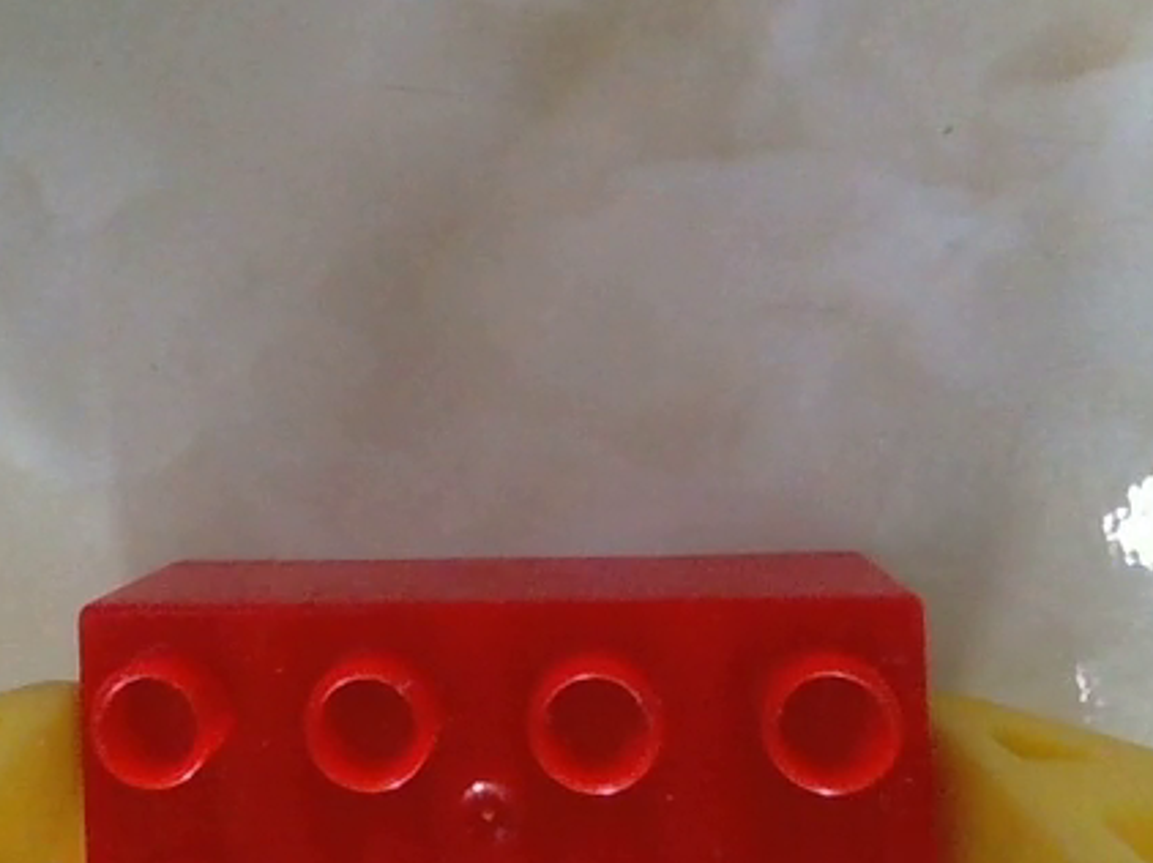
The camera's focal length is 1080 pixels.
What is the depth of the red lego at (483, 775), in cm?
7.9
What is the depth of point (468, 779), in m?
0.08
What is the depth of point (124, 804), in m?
0.08
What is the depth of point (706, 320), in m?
0.10
